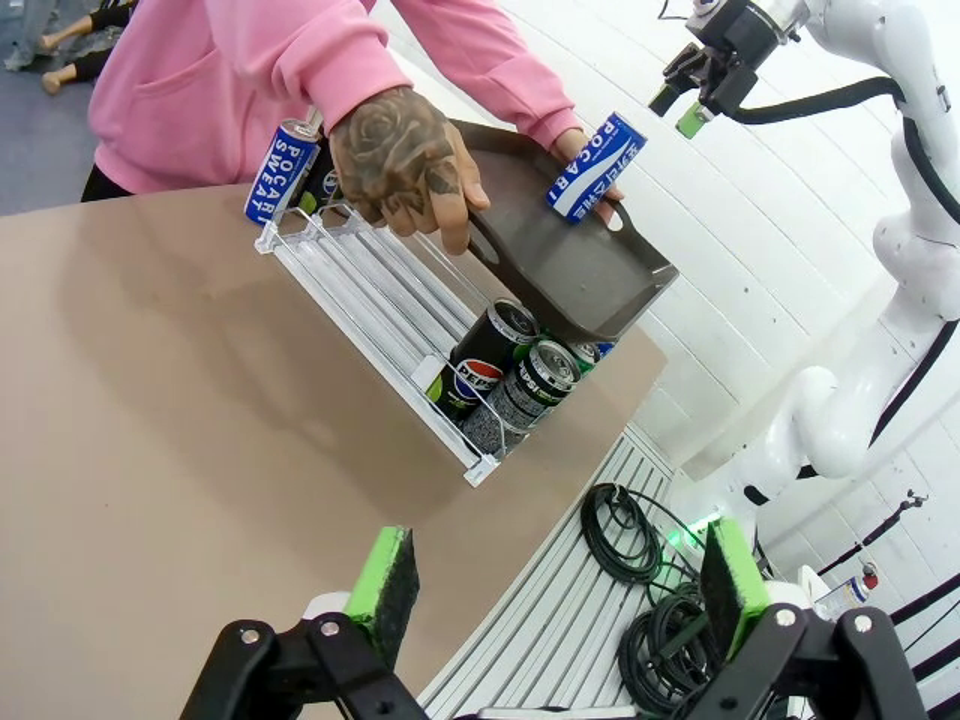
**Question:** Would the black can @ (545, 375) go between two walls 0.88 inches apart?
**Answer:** nope

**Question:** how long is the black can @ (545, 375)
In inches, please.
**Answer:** 5.2 inches

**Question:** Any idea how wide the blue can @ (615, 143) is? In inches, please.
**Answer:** 2.0 inches

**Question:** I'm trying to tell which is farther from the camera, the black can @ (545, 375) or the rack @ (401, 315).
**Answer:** the rack

